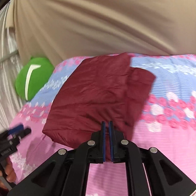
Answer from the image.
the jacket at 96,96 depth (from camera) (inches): 8
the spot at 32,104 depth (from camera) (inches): 21
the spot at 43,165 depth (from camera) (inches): 2
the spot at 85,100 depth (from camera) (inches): 8
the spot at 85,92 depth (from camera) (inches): 9
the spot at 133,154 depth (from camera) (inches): 2
